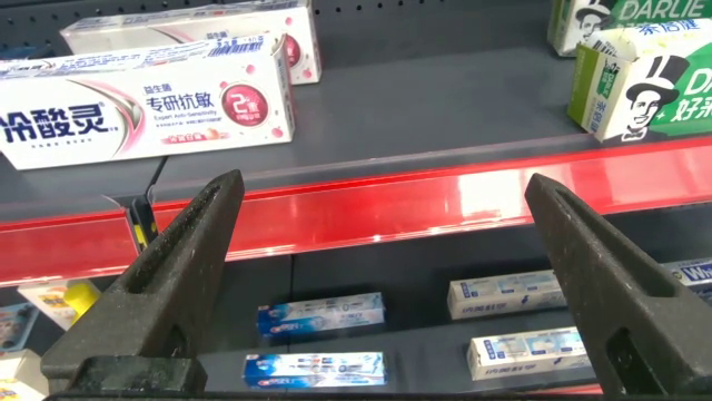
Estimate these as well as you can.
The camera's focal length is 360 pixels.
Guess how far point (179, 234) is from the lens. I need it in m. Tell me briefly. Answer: In this image, the depth of point (179, 234) is roughly 0.096 m.
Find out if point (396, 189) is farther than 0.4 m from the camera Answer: no
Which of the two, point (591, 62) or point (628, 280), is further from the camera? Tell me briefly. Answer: Of point (591, 62) and point (628, 280), the one sitting further away is point (591, 62).
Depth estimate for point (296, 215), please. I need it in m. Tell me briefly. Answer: Relative to the camera, point (296, 215) sits at a depth of 0.217 m.
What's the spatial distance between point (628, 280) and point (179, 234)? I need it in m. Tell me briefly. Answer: The distance separating point (628, 280) and point (179, 234) is roughly 0.111 m.
